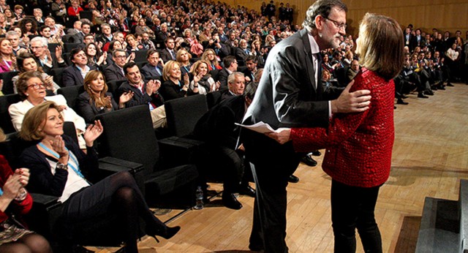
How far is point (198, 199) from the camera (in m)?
2.594
